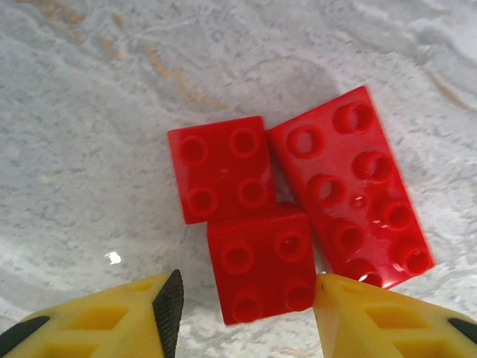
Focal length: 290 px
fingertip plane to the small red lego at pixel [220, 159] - 0.6 in.
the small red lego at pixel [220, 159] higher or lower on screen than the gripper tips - Higher.
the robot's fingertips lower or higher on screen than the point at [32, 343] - Higher.
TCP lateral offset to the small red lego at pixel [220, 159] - 0.3 in to the left.
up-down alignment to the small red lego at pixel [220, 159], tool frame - 1.5 in up.
